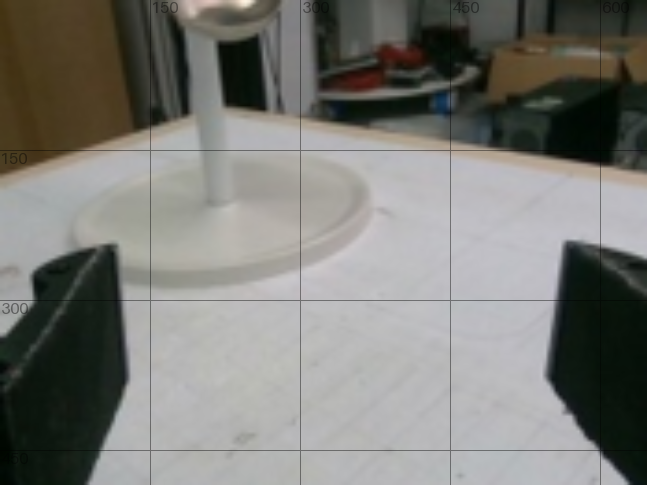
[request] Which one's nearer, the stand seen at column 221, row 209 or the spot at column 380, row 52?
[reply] The nearer one is the stand seen at column 221, row 209.
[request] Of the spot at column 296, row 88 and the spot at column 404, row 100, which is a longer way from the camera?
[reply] It would be the spot at column 404, row 100.
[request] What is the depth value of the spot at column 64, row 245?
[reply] I'd estimate 440 millimeters.
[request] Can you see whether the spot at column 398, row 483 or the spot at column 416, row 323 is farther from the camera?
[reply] That's the spot at column 416, row 323.
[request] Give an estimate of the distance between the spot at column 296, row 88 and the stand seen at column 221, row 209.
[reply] Around 2441 millimeters.
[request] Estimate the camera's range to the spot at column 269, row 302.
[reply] It's 354 millimeters away.
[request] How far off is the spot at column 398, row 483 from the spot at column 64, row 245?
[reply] The distance is about 303 millimeters.
